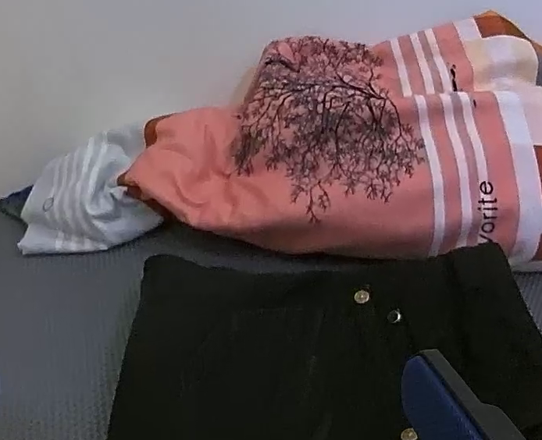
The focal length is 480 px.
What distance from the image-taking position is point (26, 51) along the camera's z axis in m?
0.51

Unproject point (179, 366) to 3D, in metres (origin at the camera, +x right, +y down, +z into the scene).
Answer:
(-0.054, 0.089, 0.277)

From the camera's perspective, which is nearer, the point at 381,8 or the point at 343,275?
the point at 343,275

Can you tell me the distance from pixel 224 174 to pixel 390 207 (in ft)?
0.52

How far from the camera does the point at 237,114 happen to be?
1.574ft

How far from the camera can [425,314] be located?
0.977 feet

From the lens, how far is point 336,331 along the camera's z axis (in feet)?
0.98

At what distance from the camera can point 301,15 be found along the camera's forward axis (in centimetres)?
48.7

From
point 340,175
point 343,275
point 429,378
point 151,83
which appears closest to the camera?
point 429,378

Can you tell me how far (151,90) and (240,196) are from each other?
20.6 centimetres

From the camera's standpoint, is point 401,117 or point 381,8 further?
point 381,8

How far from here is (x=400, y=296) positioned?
0.31m

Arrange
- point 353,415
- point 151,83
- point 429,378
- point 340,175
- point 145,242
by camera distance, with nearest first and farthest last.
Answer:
point 429,378, point 353,415, point 340,175, point 145,242, point 151,83

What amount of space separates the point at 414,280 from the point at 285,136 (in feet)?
0.57

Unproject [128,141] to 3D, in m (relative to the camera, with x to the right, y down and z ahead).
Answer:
(-0.143, -0.080, 0.465)

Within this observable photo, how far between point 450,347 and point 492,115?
214 mm

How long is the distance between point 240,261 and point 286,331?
0.466 ft

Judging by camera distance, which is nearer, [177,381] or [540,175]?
[177,381]

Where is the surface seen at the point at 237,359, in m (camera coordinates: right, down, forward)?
(-0.019, 0.085, 0.284)

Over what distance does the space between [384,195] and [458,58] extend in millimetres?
183

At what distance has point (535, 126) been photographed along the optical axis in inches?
14.70

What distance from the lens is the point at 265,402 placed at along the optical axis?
0.847ft

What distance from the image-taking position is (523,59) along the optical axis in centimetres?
42.7
